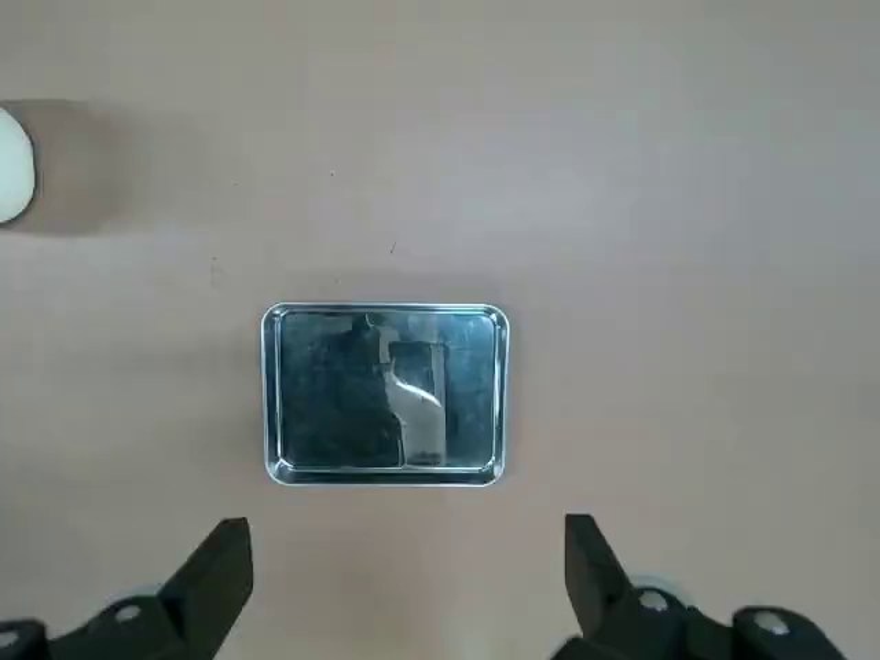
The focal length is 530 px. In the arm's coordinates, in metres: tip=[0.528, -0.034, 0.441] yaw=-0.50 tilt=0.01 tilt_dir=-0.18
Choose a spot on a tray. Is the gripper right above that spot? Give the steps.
Tray: at (385, 395)
Where the gripper would land: (431, 338)
Offset right in the image: about -0.051 m
Offset up in the image: about -0.063 m
Image right, in the arm's axes = (cos(yaw), sin(yaw)) = (cos(-0.50), sin(-0.50)) = (0.878, -0.479)
Image up, in the arm's axes = (-sin(yaw), cos(yaw)) = (0.479, 0.878)
Move = offset right * image right + offset up * image up = -0.051 * (0.878, -0.479) + (-0.063) * (0.479, 0.878) = (-0.075, -0.031) m
New position = tip + move = (0.528, -0.034) + (-0.075, -0.031) = (0.453, -0.065) m
Length of the move = sqrt((-0.075)^2 + (-0.031)^2) = 0.081 m
Lined up (within 0.02 m)? 0.081 >= 0.02, so no
